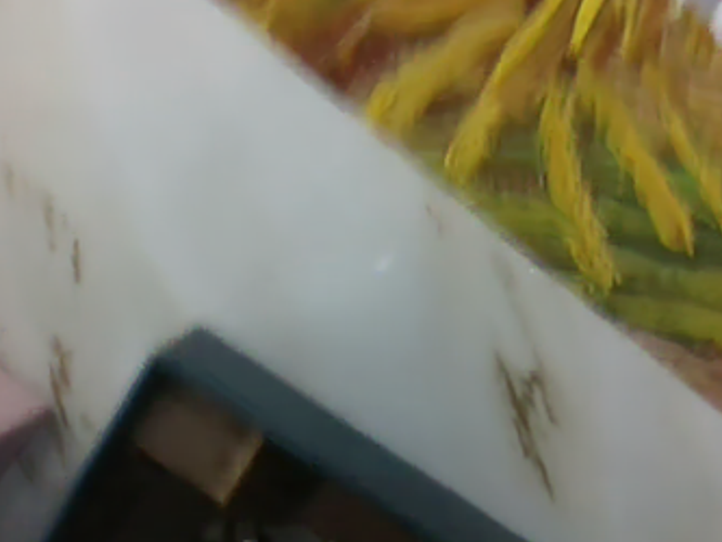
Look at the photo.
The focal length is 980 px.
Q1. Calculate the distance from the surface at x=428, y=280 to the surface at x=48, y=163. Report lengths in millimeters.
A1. 118mm

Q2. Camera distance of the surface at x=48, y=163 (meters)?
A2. 0.286m

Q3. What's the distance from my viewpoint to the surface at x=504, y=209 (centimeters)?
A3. 29.0cm

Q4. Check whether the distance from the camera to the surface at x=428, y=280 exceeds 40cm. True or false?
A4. false

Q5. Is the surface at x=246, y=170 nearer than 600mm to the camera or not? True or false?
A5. true

